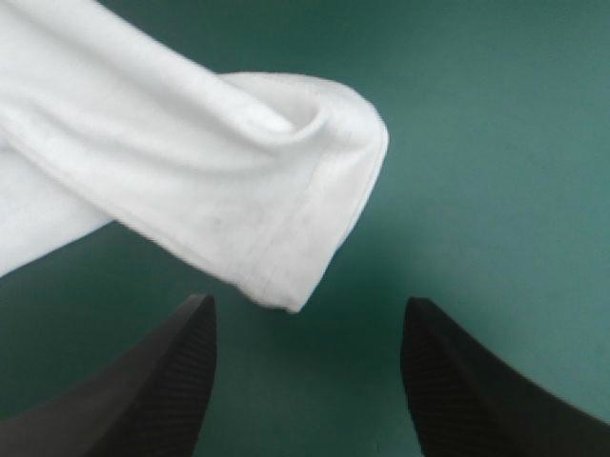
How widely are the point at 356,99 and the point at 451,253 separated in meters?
0.069

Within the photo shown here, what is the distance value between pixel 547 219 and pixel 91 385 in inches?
6.19

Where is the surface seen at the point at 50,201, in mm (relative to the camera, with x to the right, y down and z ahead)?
(-103, -2, 194)

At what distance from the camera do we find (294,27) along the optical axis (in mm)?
191

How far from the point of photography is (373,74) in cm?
18.6

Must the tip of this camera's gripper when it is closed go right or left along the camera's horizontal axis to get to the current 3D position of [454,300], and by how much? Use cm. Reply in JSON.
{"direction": "right", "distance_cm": 5.3}

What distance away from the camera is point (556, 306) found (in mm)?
169

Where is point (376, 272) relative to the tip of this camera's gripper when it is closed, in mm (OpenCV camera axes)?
(26, -7, 55)

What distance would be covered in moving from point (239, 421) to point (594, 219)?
0.489 feet

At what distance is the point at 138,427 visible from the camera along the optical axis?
0.232ft

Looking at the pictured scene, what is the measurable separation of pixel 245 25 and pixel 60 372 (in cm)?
15.7

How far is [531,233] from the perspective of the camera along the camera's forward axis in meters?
0.172

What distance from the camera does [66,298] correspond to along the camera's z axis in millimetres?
190

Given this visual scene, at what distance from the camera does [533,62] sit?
17.9 centimetres

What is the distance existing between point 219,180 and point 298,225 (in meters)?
0.036

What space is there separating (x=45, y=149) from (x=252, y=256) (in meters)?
0.094

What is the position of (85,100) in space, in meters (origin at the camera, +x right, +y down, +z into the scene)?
(-0.088, -0.043, 0.191)

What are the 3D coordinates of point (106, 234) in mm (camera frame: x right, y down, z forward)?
(-79, 11, 190)

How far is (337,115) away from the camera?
6.96 inches

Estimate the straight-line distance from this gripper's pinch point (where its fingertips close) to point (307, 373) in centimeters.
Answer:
6.2

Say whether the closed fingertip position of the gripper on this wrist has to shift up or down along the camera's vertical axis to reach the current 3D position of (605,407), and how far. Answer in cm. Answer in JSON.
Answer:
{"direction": "down", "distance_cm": 3.7}

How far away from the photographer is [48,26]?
18.9 centimetres
